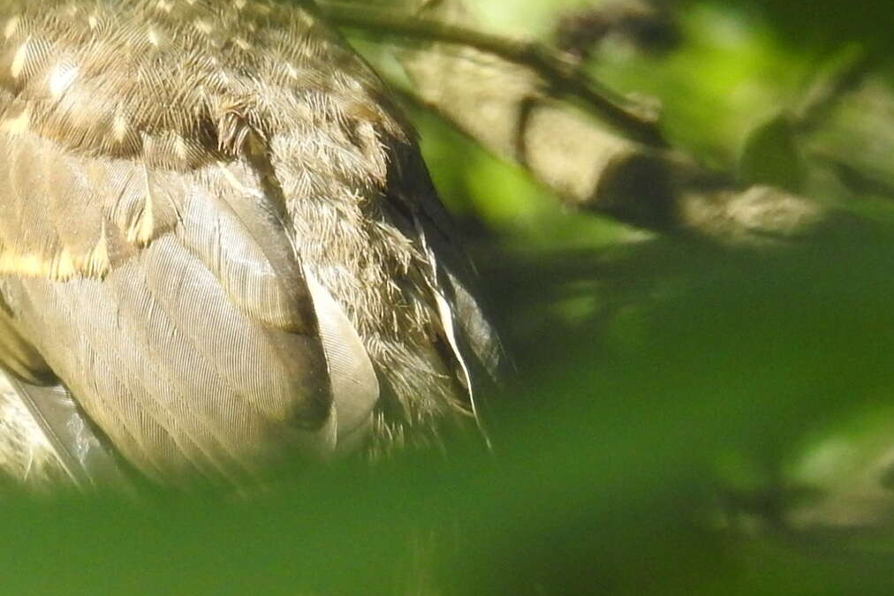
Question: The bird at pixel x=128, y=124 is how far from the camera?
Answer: 0.353 m.

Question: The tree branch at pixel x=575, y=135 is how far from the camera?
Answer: 0.401 m.

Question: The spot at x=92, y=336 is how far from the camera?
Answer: 0.336 m.

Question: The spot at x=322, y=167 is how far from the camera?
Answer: 0.357 m.

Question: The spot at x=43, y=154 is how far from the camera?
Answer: 0.355 m.

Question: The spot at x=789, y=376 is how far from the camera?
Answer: 0.160 m.

